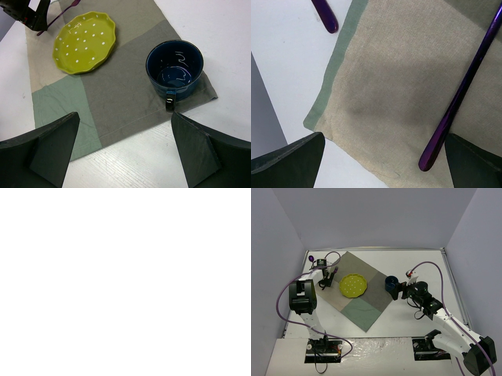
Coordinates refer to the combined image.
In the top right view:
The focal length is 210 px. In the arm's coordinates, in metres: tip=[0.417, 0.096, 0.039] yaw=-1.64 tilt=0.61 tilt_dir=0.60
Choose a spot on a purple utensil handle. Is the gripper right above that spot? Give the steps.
Purple utensil handle: at (467, 84)
Spot straight below the gripper: (393, 126)
Gap right in the picture: about 0.051 m
Gap up in the picture: about 0.042 m
Picture right, in the arm's axes = (cos(yaw), sin(yaw)) = (cos(-1.64), sin(-1.64)) = (-0.069, -0.998)
Picture up, in the arm's axes = (-sin(yaw), cos(yaw)) = (0.998, -0.069)
Move = gap right * picture right + gap up * picture up = 0.051 * (-0.069, -0.998) + 0.042 * (0.998, -0.069) = (0.038, -0.054) m
Target = tip + move = (0.417, 0.096) + (0.038, -0.054) = (0.455, 0.042) m
Distance to move = sqrt(0.038^2 + (-0.054)^2) = 0.066 m
Lined up (within 0.02 m)? 0.066 >= 0.02, so no
